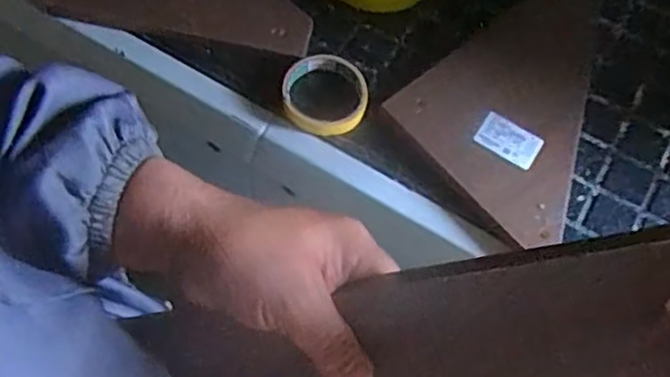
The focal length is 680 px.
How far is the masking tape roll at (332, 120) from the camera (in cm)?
71.3
